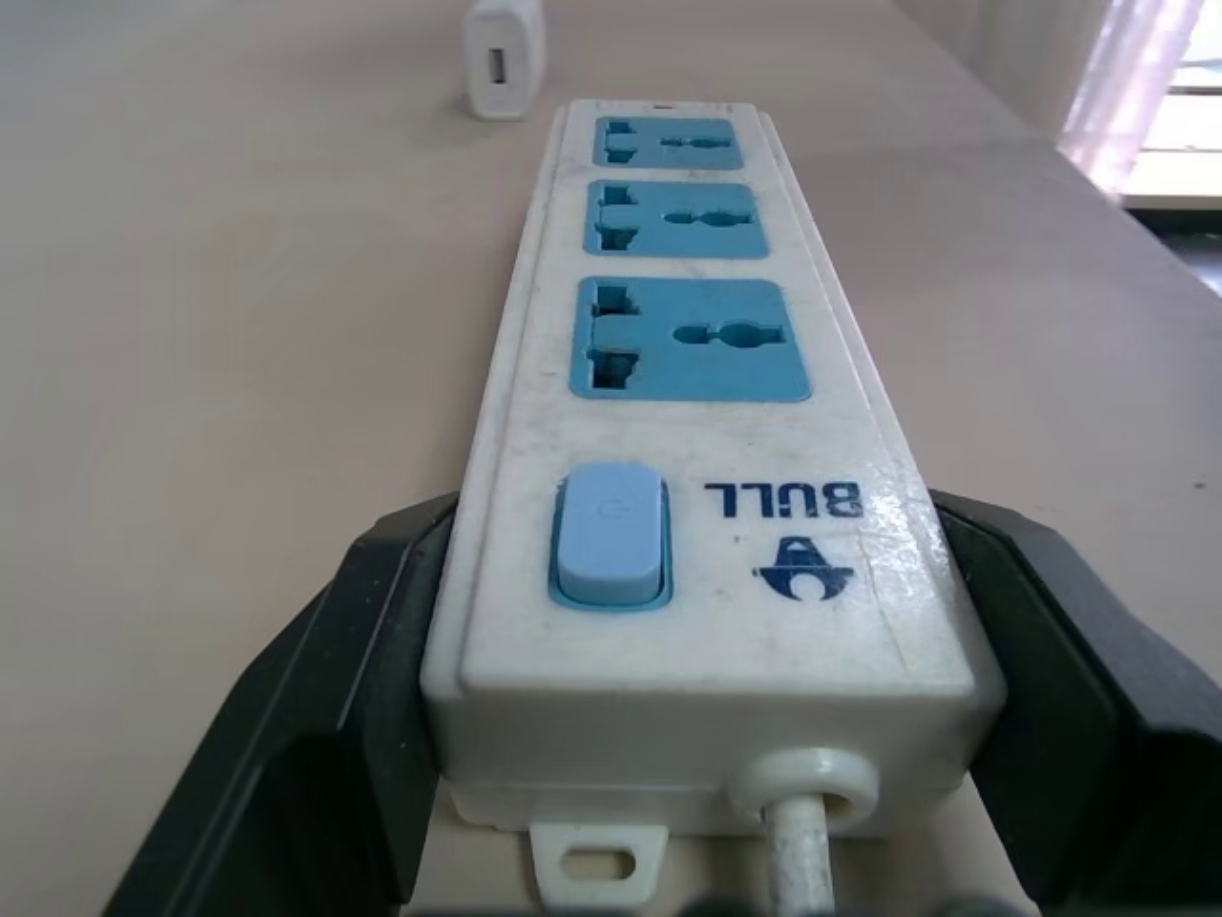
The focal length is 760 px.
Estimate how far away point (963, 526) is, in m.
0.083
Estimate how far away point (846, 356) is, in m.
0.110
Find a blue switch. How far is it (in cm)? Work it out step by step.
Location: (613, 505)
Edges: (556, 534), (665, 534)
Size in the image = 665 - 556 = 109 px
True size ~ 1.1 cm
Distance from the camera = focal length * true size / size in the image = 760 * 1.1 / 109 = 7.7 cm
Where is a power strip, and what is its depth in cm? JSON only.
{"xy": [707, 619], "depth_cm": 7.5}
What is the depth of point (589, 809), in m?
0.084
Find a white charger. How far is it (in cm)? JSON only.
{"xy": [503, 29], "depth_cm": 25.9}
